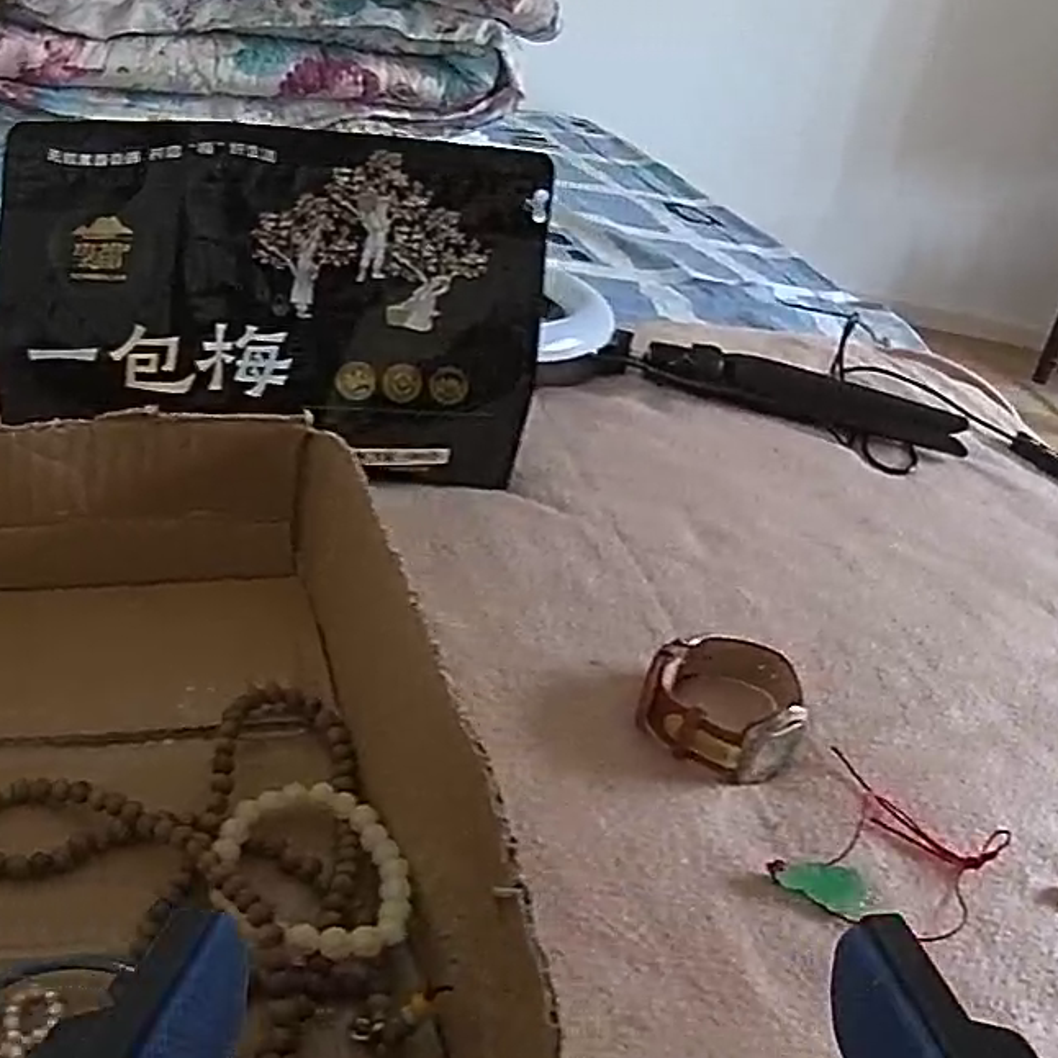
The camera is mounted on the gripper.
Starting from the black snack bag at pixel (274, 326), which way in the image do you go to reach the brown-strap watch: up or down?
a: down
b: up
a
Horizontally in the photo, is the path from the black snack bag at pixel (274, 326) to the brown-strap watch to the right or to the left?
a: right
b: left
a
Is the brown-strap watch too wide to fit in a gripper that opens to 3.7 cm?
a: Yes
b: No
a
